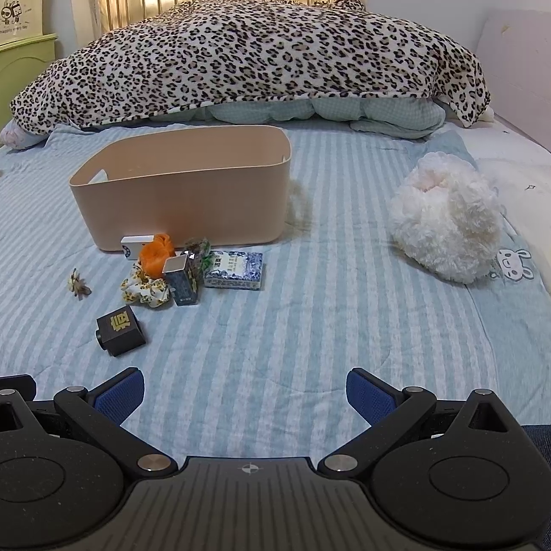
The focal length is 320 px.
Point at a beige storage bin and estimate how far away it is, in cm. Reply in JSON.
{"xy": [214, 182], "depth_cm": 33.8}
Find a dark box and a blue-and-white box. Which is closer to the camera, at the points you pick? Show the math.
Dark box: at (118, 335), depth ~ 29.1 cm
Blue-and-white box: at (233, 268), depth ~ 35.5 cm
Depths: 29.1 < 35.5
Closer: dark box
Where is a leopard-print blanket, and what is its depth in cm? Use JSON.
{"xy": [205, 52], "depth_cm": 65.1}
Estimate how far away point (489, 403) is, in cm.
7.1
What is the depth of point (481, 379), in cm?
26.2
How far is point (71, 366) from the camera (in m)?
0.299
